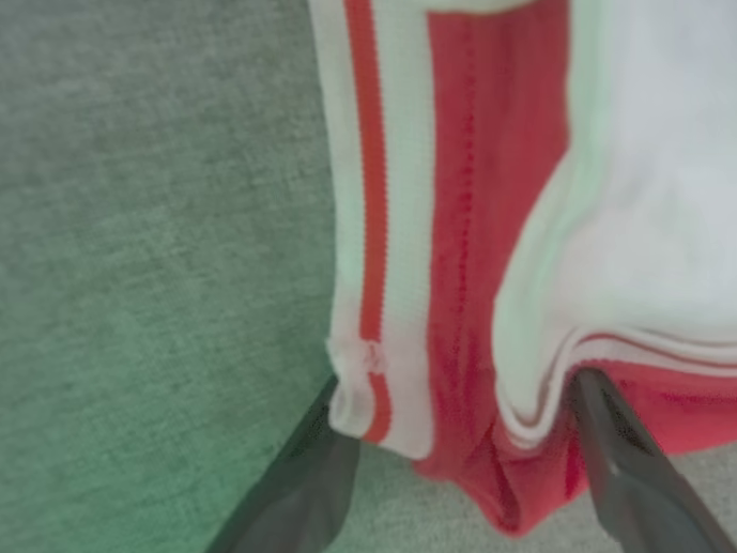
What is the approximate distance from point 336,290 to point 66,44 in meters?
0.051

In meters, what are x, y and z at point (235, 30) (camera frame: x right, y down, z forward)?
(-0.018, -0.035, 0.080)

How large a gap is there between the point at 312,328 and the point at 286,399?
1.4cm

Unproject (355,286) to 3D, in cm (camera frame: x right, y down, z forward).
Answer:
(-0.2, 0.2, 8.6)

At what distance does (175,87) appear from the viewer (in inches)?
3.25

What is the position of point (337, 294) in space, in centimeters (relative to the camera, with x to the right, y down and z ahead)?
(-0.5, 0.3, 8.9)

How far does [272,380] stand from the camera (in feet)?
0.301

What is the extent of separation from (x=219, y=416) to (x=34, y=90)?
5.5 centimetres

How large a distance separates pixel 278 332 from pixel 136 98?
4.0 centimetres

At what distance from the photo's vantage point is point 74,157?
0.283 feet

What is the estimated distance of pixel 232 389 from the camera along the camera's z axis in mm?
93

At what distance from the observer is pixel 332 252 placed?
85 mm

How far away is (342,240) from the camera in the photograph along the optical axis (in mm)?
85

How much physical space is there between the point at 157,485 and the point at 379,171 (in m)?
0.067

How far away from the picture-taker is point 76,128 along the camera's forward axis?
0.085 meters

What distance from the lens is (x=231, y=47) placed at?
8.0 centimetres

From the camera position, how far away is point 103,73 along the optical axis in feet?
0.273

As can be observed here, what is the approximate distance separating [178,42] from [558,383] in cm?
8.1
